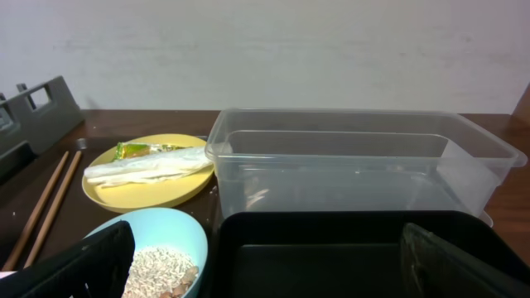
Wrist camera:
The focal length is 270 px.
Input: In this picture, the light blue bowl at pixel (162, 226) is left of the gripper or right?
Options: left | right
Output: left
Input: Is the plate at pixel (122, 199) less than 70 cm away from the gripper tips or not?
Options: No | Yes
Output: Yes
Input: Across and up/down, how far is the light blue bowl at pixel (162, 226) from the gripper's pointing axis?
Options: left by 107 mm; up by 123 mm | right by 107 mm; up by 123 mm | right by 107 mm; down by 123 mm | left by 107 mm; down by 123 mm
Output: left by 107 mm; down by 123 mm
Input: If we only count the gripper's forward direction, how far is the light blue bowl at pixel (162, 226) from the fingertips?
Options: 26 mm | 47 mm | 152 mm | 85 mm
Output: 152 mm
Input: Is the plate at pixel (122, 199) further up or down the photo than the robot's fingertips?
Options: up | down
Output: up
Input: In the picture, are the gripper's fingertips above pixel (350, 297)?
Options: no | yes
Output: yes
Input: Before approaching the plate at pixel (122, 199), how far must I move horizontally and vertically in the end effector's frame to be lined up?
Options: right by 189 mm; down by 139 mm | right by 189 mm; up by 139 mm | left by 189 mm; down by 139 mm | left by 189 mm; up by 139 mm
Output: left by 189 mm; down by 139 mm
